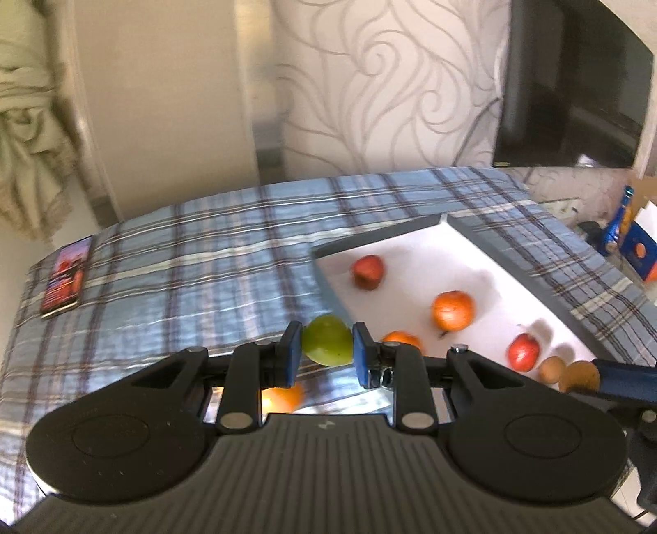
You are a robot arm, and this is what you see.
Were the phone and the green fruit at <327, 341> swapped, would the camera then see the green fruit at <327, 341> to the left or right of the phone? left
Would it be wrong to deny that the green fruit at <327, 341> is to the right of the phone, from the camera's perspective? yes
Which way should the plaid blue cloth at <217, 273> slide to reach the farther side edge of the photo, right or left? right
